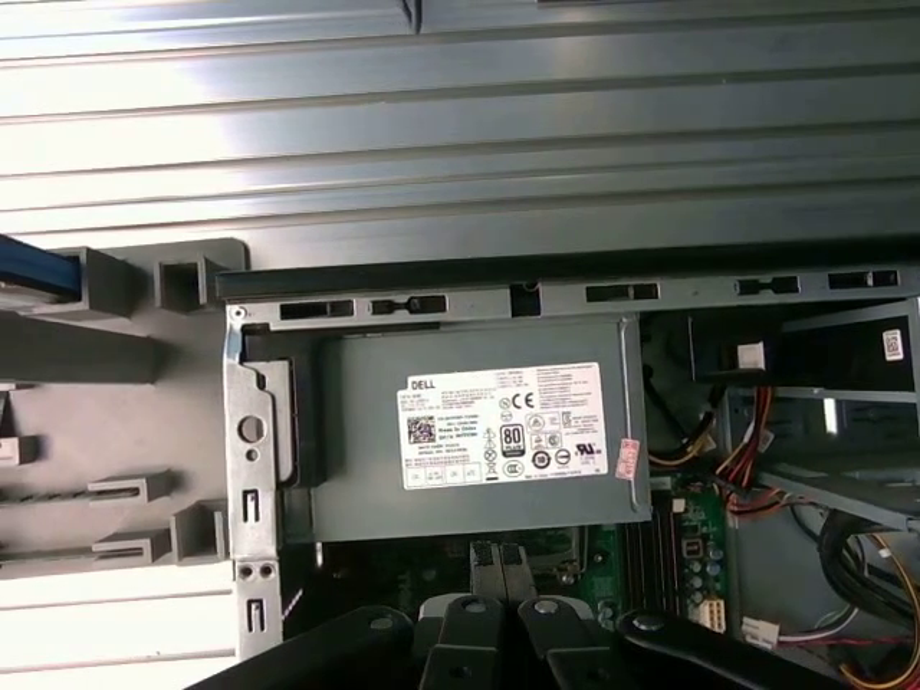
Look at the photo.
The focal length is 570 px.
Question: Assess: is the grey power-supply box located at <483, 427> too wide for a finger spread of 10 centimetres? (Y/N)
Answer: N

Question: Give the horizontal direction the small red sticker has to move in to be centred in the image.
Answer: left

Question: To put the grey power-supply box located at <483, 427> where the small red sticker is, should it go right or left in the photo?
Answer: right

